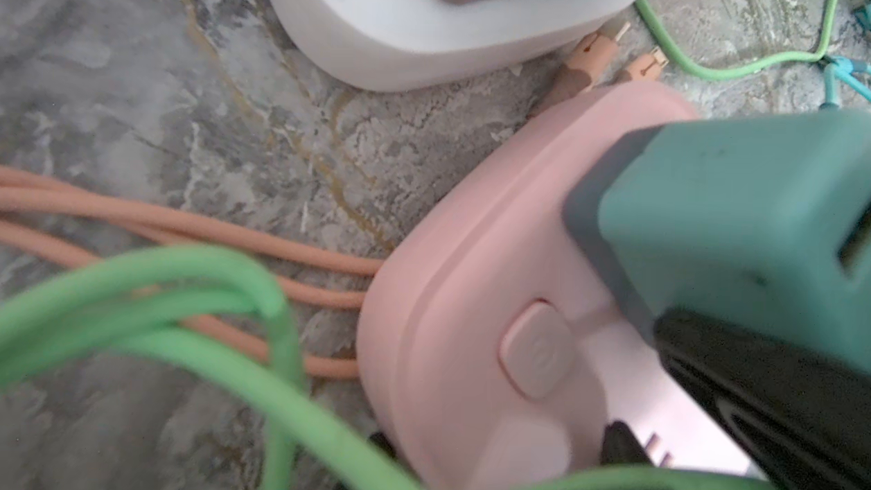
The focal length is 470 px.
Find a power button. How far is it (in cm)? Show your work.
Pixel: (538, 348)
Edges: (511, 383), (565, 319)
Size in the image = sqrt((565 - 511)^2 + (383 - 319)^2) = 84 px
True size ≈ 1.5 cm
Distance from the camera = focal length * true size / size in the image = 470 * 1.5 / 84 = 8.4 cm
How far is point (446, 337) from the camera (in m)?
0.081
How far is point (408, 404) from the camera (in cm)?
7.8
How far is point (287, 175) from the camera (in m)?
0.103
